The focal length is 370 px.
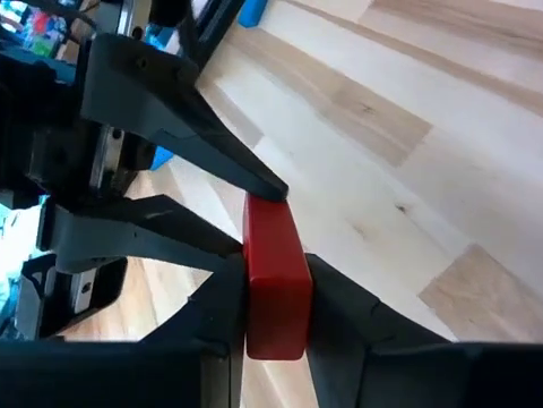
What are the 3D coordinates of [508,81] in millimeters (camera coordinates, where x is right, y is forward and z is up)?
(145, 238, 76)

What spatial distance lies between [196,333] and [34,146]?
0.396 feet

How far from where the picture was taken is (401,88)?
0.949ft

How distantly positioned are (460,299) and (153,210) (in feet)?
0.584

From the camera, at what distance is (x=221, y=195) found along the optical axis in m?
0.409

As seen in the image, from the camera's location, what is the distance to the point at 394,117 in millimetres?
286

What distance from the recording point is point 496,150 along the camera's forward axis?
0.230 meters

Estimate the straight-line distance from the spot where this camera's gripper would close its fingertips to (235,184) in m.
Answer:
0.035

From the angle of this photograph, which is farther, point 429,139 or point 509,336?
point 429,139

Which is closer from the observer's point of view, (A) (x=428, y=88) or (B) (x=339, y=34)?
(A) (x=428, y=88)

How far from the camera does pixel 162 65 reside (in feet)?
0.465

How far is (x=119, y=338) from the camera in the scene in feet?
1.531

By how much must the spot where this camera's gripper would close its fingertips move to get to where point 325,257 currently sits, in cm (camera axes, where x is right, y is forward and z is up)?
(4.0, 17.9, -2.2)

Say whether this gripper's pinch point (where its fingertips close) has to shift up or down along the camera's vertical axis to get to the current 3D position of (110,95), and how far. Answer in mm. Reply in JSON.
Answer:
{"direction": "up", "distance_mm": 58}

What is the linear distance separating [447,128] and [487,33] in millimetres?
69

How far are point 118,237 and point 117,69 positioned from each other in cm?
6.3

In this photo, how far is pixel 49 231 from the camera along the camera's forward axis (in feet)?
0.482

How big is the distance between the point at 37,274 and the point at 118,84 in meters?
0.095

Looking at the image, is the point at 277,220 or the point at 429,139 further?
the point at 429,139

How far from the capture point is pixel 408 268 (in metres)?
0.243

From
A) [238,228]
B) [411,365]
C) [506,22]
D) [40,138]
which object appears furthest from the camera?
[238,228]

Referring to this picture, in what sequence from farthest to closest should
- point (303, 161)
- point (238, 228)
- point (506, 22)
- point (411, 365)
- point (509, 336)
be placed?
point (238, 228), point (303, 161), point (506, 22), point (509, 336), point (411, 365)

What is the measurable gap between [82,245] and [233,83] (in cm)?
36.3

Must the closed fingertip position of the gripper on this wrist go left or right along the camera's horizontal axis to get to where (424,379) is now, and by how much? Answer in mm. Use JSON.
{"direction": "right", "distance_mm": 18}

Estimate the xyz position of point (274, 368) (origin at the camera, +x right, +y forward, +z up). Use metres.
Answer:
(0.002, 0.288, -0.130)

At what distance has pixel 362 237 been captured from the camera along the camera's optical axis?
0.272 metres

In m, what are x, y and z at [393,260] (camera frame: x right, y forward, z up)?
(0.080, 0.252, -0.037)
